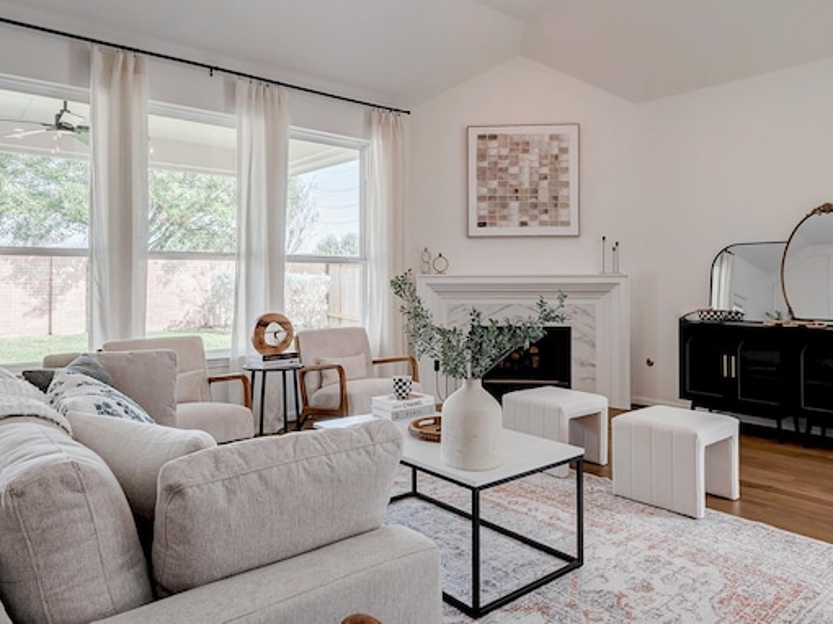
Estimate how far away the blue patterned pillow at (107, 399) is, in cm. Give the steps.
Opposite edges: (46, 392), (156, 423)
Physical size ≈ 34.1 cm
Size in the image = √((156 - 46)² + (423 - 392)²) = 114 px
Focal length ≈ 600 px
Distance from the camera = focal length · physical size / size in the image = 600 · 34.1 / 114 = 179.5 cm
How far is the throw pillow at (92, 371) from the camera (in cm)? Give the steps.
Opposite edges: (65, 366), (113, 383)
Physical size ≈ 20.9 cm
Size in the image = √((113 - 65)² + (383 - 366)²) = 51 px
Distance from the camera = focal length · physical size / size in the image = 600 · 20.9 / 51 = 245.9 cm
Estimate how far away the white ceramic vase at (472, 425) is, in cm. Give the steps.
Opposite edges: (472, 378), (470, 471)
Physical size ≈ 36.1 cm
Size in the image = √((472 - 470)² + (471 - 378)²) = 93 px
Distance from the camera = focal length · physical size / size in the image = 600 · 36.1 / 93 = 232.9 cm
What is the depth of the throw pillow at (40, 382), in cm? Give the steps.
Opposite edges: (20, 374), (55, 374)
Physical size ≈ 13.3 cm
Size in the image = 55 - 20 = 35 px
Distance from the camera = focal length · physical size / size in the image = 600 · 13.3 / 35 = 228.0 cm
